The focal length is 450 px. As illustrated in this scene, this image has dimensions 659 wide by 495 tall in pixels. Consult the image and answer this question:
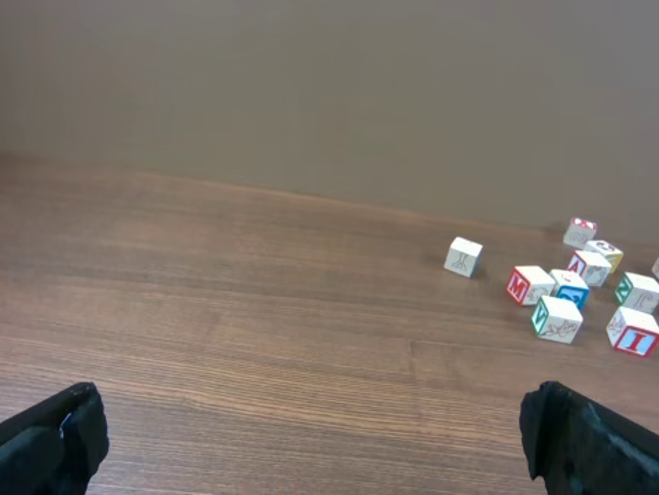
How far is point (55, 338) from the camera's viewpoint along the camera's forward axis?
323mm

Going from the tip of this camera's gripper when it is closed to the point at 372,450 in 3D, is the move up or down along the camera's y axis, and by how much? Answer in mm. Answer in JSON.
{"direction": "down", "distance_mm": 95}

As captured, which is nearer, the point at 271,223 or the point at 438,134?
the point at 271,223

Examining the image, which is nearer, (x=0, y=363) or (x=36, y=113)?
(x=0, y=363)

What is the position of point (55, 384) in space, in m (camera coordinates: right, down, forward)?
(-0.182, 0.091, 0.290)

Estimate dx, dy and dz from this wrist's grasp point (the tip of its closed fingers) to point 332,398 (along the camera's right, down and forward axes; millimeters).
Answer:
(5, 73, 221)

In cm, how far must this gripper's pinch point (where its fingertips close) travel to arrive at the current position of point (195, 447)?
20.7

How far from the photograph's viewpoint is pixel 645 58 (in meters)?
0.530

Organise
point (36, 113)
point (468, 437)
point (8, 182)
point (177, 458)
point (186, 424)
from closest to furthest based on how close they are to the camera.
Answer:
point (177, 458) → point (186, 424) → point (468, 437) → point (8, 182) → point (36, 113)

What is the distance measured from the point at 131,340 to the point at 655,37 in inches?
25.22

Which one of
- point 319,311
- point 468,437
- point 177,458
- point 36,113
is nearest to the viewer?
point 177,458

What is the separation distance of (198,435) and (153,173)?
0.429 metres

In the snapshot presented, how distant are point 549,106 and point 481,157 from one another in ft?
0.328

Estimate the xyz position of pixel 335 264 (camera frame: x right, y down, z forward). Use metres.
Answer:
(0.006, 0.018, 0.470)

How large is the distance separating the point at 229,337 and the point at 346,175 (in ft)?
1.077

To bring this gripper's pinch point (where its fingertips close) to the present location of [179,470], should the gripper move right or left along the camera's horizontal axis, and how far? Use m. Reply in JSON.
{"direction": "left", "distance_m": 0.083}

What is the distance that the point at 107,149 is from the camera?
23.83 inches

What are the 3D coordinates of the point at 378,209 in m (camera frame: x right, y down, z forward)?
(0.066, -0.052, 0.612)

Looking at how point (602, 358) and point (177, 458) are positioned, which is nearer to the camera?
point (177, 458)

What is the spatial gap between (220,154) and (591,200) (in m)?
0.514

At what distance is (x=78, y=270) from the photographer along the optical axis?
39.9cm

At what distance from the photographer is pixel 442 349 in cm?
37.9

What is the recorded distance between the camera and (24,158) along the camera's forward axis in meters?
0.592

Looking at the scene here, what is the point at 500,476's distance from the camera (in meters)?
0.281

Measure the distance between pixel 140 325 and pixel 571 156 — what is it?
0.557m

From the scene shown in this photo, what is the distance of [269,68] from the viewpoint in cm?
54.8

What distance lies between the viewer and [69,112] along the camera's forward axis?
0.581m
